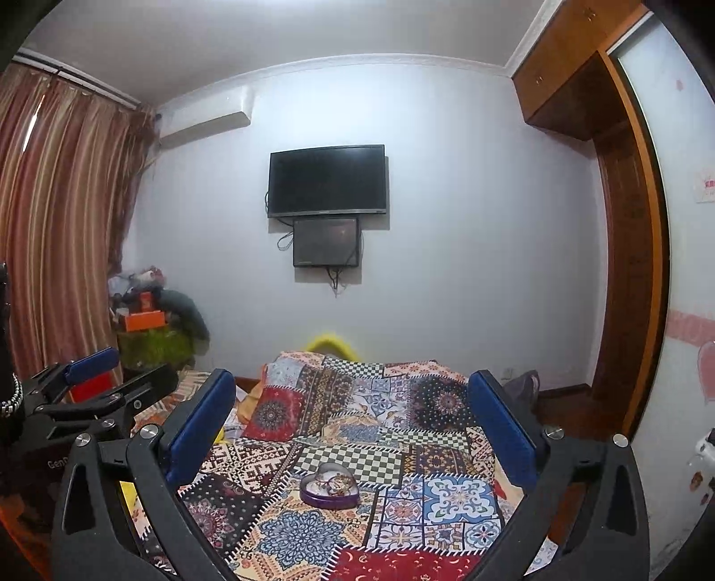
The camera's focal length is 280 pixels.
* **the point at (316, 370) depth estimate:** 38 inches
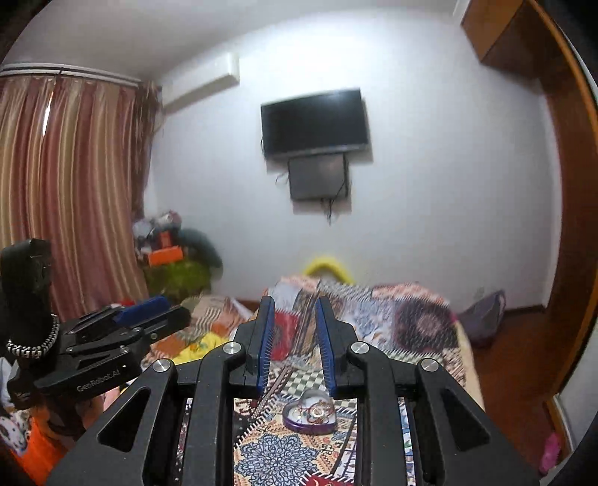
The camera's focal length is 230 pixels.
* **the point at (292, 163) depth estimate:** 59 inches
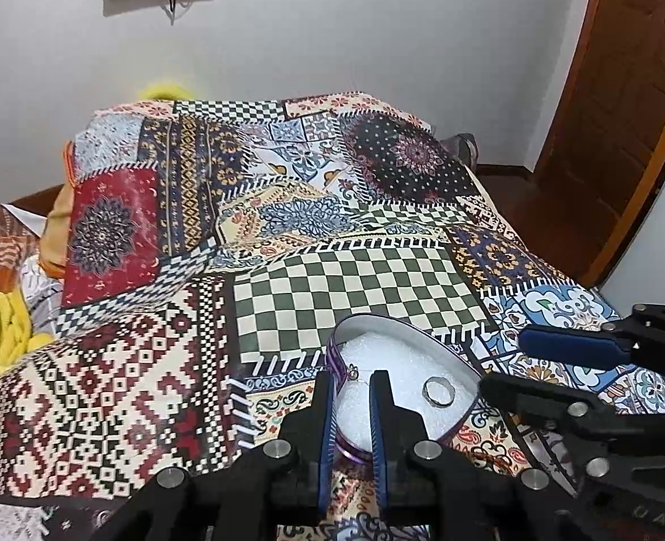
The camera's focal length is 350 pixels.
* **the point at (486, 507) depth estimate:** 2 inches
